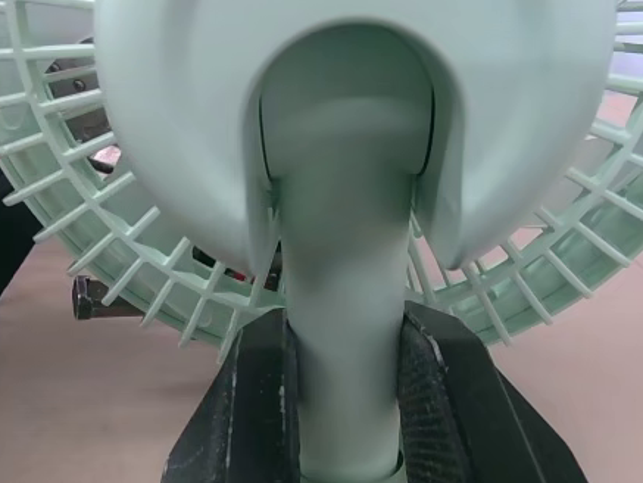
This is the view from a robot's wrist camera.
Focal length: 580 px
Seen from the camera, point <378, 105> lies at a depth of 7cm.
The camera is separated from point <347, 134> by 7cm.
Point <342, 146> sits 7cm from the camera.
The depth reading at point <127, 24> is 6cm.
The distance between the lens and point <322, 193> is 7cm.
